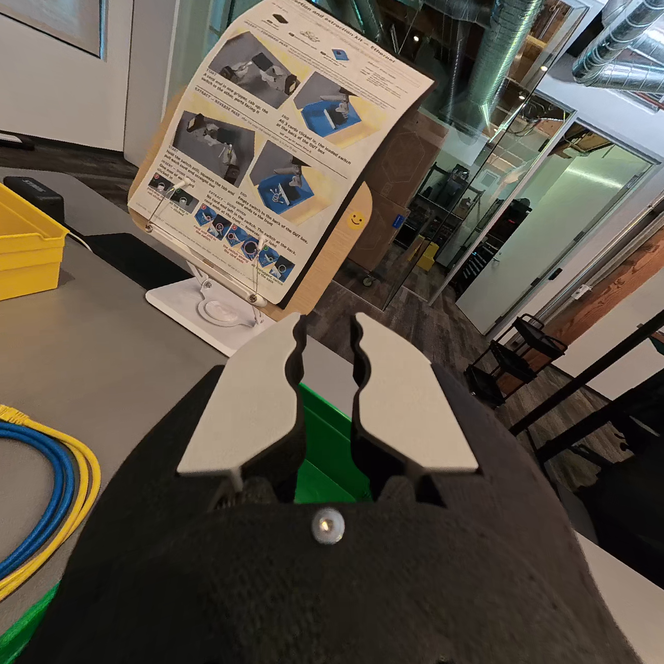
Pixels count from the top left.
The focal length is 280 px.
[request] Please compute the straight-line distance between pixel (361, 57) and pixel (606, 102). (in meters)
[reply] 3.86 m.
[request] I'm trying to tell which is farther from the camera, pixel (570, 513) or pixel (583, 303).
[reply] Pixel (583, 303).
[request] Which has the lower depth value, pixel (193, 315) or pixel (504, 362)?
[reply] Pixel (193, 315).
